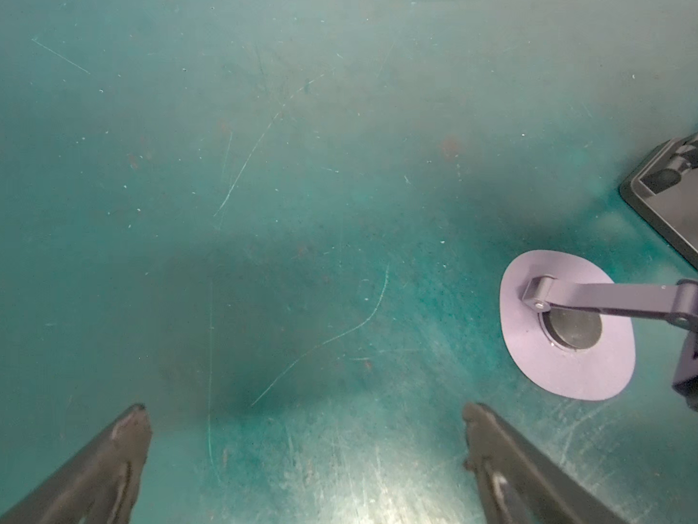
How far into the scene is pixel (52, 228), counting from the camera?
Roughly 0.169 meters from the viewpoint.
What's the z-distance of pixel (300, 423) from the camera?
It's about 0.172 meters away.
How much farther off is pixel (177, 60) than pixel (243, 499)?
0.053 meters, approximately.
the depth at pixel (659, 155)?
Close to 0.259 meters.
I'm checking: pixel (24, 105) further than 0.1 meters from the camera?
yes
